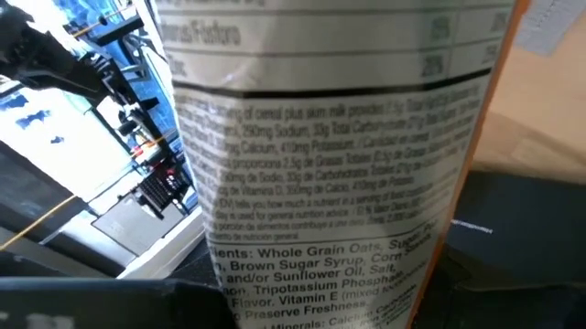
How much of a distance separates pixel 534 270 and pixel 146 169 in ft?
8.144

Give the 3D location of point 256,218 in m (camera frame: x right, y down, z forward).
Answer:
(-0.008, 0.010, 0.058)

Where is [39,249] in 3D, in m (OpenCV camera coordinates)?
(-2.751, 0.888, 3.150)

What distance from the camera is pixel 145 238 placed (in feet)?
13.184

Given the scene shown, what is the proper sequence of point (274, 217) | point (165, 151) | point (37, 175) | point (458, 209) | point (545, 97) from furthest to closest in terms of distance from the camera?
point (37, 175), point (165, 151), point (458, 209), point (545, 97), point (274, 217)

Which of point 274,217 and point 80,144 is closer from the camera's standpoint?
point 274,217

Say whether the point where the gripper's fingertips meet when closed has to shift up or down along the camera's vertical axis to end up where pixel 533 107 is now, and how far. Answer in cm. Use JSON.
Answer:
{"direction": "up", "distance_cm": 7.8}

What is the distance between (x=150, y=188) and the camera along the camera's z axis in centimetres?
235.8

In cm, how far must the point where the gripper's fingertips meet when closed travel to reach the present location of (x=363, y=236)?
5.0

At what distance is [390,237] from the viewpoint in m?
0.062

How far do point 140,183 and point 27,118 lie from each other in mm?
1464

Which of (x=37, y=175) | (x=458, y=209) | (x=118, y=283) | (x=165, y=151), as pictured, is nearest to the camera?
(x=118, y=283)

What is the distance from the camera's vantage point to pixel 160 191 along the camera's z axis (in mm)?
2451

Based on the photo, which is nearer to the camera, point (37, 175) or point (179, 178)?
point (179, 178)

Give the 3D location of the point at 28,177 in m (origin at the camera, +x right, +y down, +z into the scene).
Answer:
(-2.653, 0.103, 2.913)

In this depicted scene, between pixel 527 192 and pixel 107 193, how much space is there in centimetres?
396.1

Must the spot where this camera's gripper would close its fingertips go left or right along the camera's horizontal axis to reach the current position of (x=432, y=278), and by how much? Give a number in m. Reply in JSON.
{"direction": "right", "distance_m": 0.020}

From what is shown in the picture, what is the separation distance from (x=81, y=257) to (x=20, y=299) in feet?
14.668

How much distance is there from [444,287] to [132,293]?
0.057 meters

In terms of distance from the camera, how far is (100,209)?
3440 mm

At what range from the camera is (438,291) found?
6.2 centimetres

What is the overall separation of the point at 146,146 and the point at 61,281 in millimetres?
2618

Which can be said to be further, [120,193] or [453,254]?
[120,193]

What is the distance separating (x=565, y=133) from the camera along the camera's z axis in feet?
0.935

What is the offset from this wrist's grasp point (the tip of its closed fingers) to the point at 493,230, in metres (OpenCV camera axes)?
(0.181, 0.042, 0.174)

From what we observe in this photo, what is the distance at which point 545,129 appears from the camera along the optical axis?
0.965ft

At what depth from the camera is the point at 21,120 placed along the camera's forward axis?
2.683m
